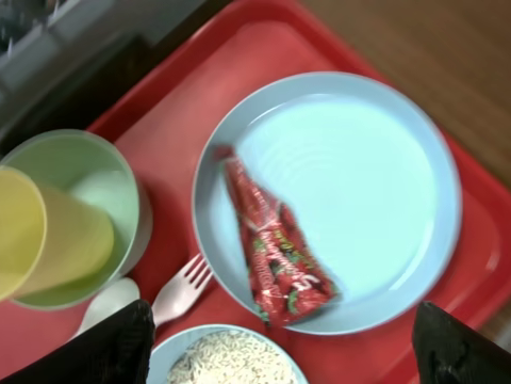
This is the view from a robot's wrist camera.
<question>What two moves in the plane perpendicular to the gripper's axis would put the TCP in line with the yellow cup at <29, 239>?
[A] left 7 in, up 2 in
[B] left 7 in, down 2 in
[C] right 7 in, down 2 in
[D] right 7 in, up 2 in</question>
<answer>[B] left 7 in, down 2 in</answer>
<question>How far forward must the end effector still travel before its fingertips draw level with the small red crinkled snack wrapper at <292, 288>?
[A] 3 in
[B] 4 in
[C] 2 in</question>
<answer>[B] 4 in</answer>
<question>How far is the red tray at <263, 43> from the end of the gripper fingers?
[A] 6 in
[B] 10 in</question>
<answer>[B] 10 in</answer>
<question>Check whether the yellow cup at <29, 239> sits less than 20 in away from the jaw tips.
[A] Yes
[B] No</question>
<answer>[A] Yes</answer>
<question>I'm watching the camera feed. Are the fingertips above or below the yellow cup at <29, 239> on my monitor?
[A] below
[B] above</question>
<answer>[A] below</answer>
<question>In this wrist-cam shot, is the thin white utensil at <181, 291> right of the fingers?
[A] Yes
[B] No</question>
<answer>[B] No</answer>
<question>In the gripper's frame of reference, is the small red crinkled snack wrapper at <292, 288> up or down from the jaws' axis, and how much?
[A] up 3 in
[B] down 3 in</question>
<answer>[B] down 3 in</answer>
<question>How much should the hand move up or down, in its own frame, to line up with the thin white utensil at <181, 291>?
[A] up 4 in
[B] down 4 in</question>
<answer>[B] down 4 in</answer>
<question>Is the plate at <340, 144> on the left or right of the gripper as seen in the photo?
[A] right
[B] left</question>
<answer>[A] right</answer>
